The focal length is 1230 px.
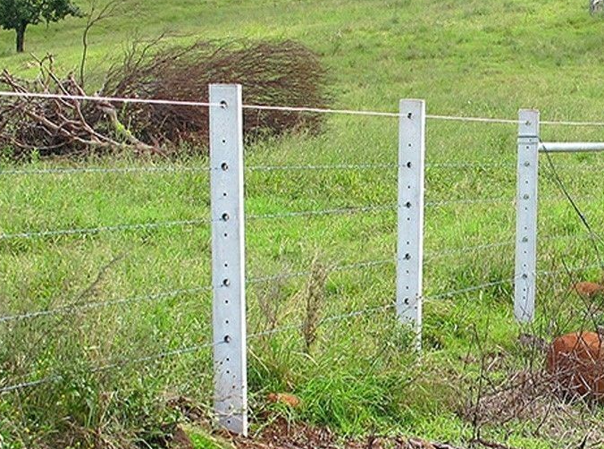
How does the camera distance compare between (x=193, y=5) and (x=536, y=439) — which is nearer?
(x=536, y=439)

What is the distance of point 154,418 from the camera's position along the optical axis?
4.63 meters

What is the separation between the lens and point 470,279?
876cm

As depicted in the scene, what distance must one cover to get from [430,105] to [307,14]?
15.8 m

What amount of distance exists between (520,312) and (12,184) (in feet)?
20.2

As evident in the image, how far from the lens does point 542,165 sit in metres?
14.2

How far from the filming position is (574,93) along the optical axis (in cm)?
2362

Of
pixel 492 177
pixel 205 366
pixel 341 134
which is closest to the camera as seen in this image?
pixel 205 366

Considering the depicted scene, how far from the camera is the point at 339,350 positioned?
596 centimetres

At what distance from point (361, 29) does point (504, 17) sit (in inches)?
164

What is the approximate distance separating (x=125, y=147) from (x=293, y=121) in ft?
9.89

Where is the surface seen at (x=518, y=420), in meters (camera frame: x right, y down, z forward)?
(1.03, 0.93, 5.83)

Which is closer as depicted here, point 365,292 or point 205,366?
point 205,366

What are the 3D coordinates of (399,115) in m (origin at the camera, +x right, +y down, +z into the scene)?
(0.52, -0.58, 6.52)

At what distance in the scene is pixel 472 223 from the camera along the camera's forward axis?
438 inches

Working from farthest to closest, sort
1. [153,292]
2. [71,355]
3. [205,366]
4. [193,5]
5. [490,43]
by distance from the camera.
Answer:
[193,5] > [490,43] > [153,292] > [205,366] > [71,355]

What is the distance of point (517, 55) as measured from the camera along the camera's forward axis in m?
28.7

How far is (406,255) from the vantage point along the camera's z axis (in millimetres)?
6506

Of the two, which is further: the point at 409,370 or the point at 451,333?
the point at 451,333

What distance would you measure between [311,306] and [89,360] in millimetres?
1636

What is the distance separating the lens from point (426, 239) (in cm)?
1035

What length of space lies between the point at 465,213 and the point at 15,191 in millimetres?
4252

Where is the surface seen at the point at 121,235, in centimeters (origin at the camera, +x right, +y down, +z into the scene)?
(-142, 9, 965)
